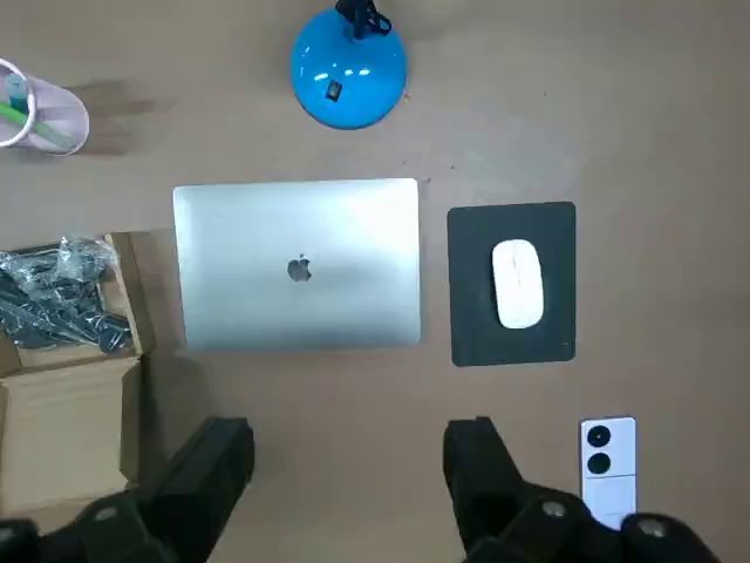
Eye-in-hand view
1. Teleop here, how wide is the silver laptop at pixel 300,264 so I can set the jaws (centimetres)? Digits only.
20.9
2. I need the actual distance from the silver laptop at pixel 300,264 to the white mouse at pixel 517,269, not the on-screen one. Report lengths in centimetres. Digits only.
27.0
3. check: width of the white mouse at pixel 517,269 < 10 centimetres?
Yes
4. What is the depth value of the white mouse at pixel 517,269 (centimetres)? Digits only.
55.7
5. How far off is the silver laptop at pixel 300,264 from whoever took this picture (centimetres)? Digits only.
57.5
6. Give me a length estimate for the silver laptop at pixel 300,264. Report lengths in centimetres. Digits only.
30.4
